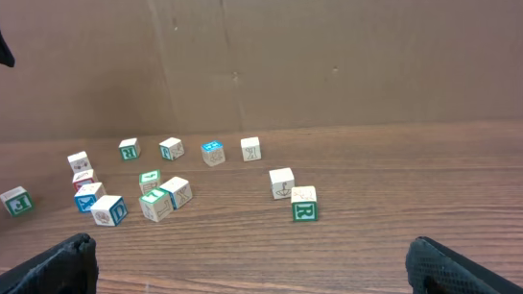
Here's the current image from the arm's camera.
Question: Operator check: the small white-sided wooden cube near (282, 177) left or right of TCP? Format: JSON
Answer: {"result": "right"}

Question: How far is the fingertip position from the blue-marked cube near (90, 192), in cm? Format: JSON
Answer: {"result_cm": 43.5}

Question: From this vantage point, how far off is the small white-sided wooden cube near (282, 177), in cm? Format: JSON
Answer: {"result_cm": 41.9}

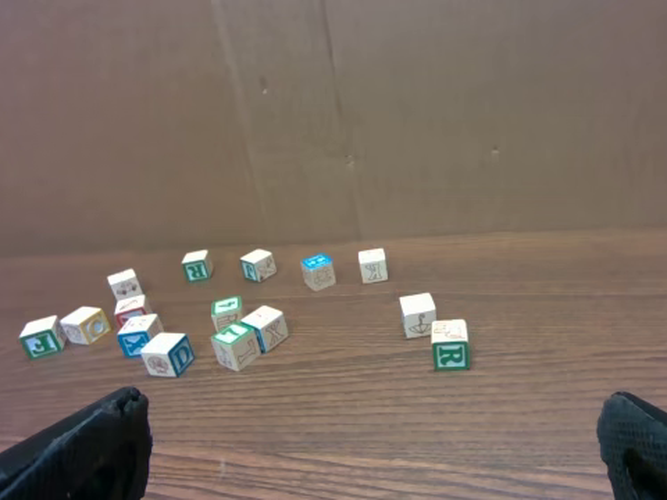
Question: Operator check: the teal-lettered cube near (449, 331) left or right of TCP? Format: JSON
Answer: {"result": "right"}

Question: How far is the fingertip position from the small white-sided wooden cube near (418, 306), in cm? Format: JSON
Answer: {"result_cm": 32.7}

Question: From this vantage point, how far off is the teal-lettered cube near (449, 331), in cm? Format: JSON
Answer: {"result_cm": 37.8}

